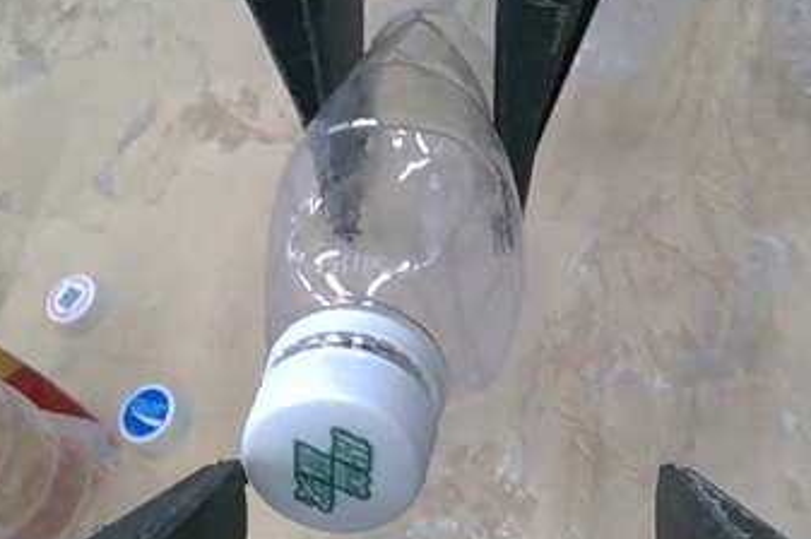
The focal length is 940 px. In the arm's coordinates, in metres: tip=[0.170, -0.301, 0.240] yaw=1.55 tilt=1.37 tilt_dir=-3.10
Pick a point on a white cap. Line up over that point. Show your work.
White cap: at (342, 427)
Where the gripper would land: (447, 492)
Gap right in the picture ~ -0.011 m
Gap up in the picture ~ 0.006 m
Picture right, in the arm's axes = (cos(yaw), sin(yaw)) = (cos(1.55), sin(1.55)) = (0.021, 1.000)
Picture up, in the arm's axes = (-sin(yaw), cos(yaw)) = (-1.000, 0.021)
Move = gap right * picture right + gap up * picture up = -0.011 * (0.021, 1.000) + 0.006 * (-1.000, 0.021) = (-0.006, -0.011) m
Target = tip + move = (0.170, -0.301) + (-0.006, -0.011) = (0.164, -0.312) m
Length of the move = sqrt((-0.006)**2 + (-0.011)**2) = 0.013 m
Lined up already (within 0.02 m)? 0.013 < 0.02, so yes
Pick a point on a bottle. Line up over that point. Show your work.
Bottle: at (395, 227)
Where the gripper would land: (447, 492)
Gap right in the picture ~ -0.012 m
Gap up in the picture ~ 0.054 m
Picture right, in the arm's axes = (cos(yaw), sin(yaw)) = (cos(1.55), sin(1.55)) = (0.021, 1.000)
Picture up, in the arm's axes = (-sin(yaw), cos(yaw)) = (-1.000, 0.021)
Move = gap right * picture right + gap up * picture up = -0.012 * (0.021, 1.000) + 0.054 * (-1.000, 0.021) = (-0.054, -0.011) m
Target = tip + move = (0.170, -0.301) + (-0.054, -0.011) = (0.116, -0.312) m
Length of the move = sqrt((-0.054)**2 + (-0.011)**2) = 0.055 m
Lined up already (within 0.02 m)? 0.055 >= 0.02, so no
